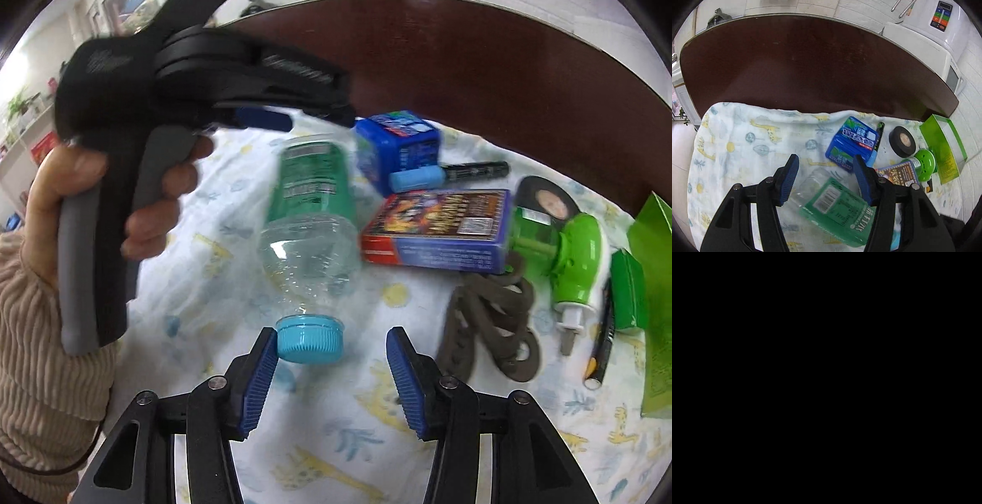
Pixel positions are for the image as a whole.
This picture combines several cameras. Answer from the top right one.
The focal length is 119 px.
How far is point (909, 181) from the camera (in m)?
0.135
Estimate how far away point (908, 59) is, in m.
0.144
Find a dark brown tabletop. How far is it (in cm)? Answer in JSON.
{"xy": [807, 58], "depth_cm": 14.0}
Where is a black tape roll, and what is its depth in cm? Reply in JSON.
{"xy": [902, 141], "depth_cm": 22.4}
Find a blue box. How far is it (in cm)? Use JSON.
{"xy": [852, 141], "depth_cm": 14.8}
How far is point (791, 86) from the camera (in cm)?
17.1
